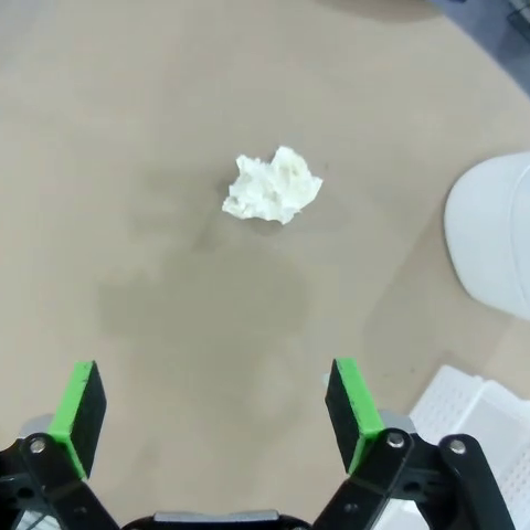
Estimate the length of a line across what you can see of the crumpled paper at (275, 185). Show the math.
True size: about 5.6 cm
Edges: (239, 175), (315, 198)
Size in the image = sqrt((315 - 239)^2 + (198 - 175)^2) = 79 px
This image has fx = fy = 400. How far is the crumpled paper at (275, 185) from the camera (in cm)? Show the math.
Depth = focal length * true size / size in the image = 400 * 5.6 / 79 = 28.4 cm
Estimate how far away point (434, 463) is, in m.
0.089
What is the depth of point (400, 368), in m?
0.334
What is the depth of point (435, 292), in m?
0.327
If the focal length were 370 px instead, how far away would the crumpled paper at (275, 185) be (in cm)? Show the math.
Depth = focal length * true size / size in the image = 370 * 5.6 / 79 = 26.2 cm
